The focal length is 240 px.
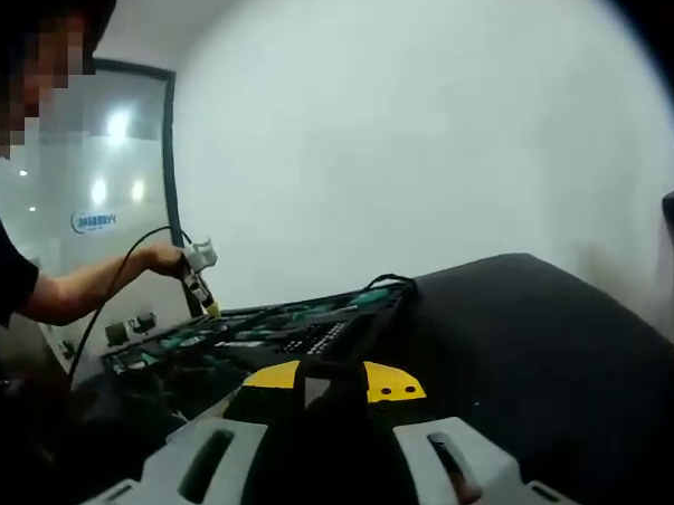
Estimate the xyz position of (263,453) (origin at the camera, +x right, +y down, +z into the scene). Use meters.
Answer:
(-0.021, 0.057, 0.046)

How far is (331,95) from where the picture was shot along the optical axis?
567 mm

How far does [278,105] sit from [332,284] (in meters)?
0.594

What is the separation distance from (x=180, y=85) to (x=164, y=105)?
0.156 m

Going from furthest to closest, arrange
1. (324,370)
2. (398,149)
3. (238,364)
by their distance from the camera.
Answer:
(398,149) → (238,364) → (324,370)

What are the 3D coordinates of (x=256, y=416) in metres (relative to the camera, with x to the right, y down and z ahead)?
(-0.028, 0.057, 0.064)

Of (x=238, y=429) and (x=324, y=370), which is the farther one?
(x=324, y=370)

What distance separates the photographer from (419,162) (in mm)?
501

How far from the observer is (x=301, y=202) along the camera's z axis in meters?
0.658

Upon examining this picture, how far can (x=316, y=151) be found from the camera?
613 mm

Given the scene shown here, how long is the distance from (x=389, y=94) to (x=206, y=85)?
937mm

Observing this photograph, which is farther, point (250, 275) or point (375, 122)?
point (250, 275)

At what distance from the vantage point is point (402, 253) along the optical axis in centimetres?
55.3

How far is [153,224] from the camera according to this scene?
0.879 metres

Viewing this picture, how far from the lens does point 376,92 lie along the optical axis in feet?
1.676

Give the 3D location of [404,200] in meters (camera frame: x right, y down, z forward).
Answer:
(0.158, -0.123, 0.533)

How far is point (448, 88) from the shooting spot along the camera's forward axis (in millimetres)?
427

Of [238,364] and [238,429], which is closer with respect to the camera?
[238,429]

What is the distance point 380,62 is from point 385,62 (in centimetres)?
1.3

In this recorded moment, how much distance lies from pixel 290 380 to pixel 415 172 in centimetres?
52.5

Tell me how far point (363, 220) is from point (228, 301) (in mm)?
649

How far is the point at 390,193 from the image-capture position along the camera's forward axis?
0.545 meters

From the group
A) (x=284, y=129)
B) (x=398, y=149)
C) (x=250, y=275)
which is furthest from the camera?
(x=250, y=275)
